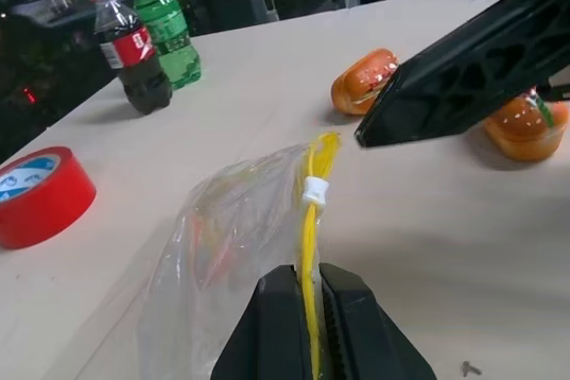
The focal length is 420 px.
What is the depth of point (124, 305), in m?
0.28
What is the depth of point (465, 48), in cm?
11.7
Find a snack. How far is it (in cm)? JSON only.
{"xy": [355, 90], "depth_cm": 35.7}
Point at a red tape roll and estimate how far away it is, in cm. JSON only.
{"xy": [27, 202], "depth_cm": 35.8}
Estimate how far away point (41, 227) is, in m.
0.37
